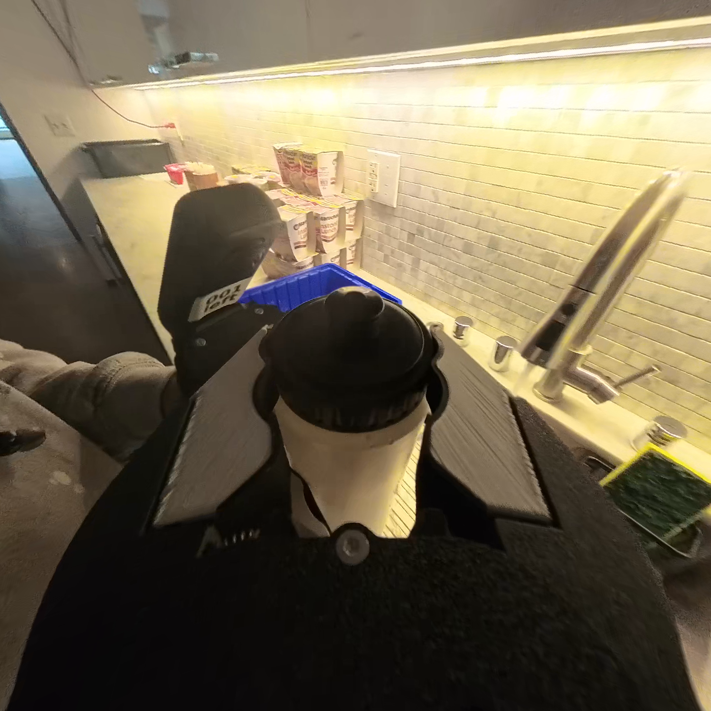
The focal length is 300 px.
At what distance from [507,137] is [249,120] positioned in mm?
1077

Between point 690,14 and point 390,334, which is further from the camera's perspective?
point 690,14

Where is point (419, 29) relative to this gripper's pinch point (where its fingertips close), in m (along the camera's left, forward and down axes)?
(-0.055, 0.105, -0.267)

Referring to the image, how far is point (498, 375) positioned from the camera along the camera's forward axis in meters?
0.617

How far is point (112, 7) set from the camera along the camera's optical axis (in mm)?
1891

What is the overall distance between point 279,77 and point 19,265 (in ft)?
12.346

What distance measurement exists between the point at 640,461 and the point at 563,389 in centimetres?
14.4

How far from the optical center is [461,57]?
1.494 ft

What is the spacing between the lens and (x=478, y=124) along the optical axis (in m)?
0.542

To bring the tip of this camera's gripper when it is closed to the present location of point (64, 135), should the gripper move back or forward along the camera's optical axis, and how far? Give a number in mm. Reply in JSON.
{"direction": "forward", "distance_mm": 1910}

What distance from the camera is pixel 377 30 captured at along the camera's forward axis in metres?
0.287

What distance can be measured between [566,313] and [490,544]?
1.004 ft

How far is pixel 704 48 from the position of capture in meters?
0.332

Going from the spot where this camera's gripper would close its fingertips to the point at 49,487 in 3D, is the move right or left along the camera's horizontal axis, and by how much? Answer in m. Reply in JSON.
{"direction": "left", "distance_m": 0.179}

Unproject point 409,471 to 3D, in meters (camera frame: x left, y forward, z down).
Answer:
(-0.083, 0.460, 0.180)

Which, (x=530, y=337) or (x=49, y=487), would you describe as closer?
(x=49, y=487)

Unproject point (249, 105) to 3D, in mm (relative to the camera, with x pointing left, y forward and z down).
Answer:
(396, 1113, -933)

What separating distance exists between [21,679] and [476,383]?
10.7 centimetres

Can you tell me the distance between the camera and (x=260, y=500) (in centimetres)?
6.8

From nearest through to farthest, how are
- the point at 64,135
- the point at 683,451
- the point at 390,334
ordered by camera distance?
the point at 390,334, the point at 683,451, the point at 64,135

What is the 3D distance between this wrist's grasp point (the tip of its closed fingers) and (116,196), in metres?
2.230

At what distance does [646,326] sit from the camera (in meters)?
0.475

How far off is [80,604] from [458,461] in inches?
2.92

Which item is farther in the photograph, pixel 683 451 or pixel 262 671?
pixel 683 451

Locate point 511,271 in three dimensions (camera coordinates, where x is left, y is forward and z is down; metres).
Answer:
(-0.318, 0.608, -0.171)

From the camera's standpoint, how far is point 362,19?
0.294 metres

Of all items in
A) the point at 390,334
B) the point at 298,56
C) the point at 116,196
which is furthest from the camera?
the point at 116,196
